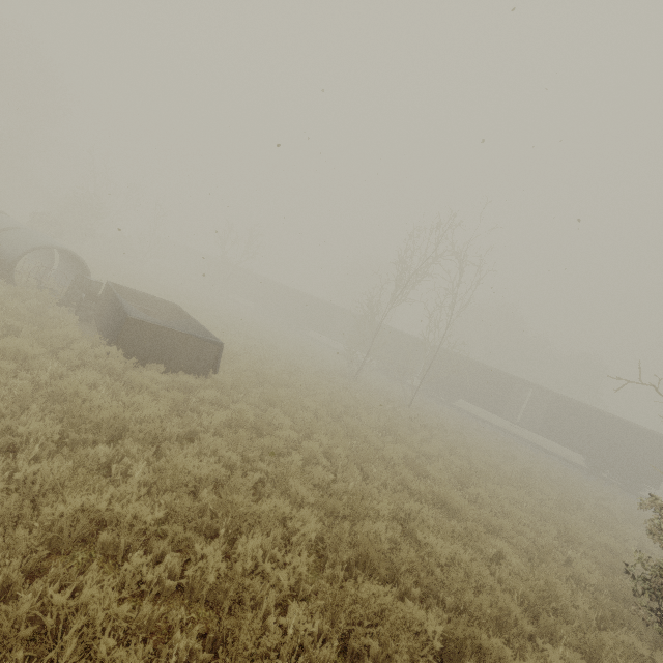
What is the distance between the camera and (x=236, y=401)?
1018 cm

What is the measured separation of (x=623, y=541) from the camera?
1206 centimetres

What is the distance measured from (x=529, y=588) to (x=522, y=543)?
294cm

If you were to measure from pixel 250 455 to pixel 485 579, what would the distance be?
4990 mm

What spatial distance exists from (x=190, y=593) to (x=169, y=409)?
3.79m

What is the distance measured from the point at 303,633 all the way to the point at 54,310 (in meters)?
11.6

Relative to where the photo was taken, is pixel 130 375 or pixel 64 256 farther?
pixel 64 256

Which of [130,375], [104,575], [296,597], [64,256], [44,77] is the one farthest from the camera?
[44,77]

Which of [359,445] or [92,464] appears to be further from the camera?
[359,445]

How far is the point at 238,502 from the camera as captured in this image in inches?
187

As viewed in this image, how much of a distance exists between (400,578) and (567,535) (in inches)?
311

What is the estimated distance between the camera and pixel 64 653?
104 inches

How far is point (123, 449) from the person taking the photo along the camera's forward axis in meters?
5.46

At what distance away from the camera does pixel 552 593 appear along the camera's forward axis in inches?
245

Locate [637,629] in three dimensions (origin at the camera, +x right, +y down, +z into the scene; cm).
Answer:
(572, 556, 619)

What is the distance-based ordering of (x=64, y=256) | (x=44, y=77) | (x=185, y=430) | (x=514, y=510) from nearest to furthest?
(x=185, y=430) → (x=514, y=510) → (x=64, y=256) → (x=44, y=77)

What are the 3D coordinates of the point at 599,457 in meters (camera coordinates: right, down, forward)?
(20.46, 9.62, 25.33)

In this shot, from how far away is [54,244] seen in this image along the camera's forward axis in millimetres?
12586

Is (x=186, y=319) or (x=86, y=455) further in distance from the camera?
(x=186, y=319)

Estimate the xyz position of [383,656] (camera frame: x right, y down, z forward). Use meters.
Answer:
(0.60, 3.73, 3.81)

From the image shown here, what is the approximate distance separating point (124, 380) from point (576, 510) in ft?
55.2
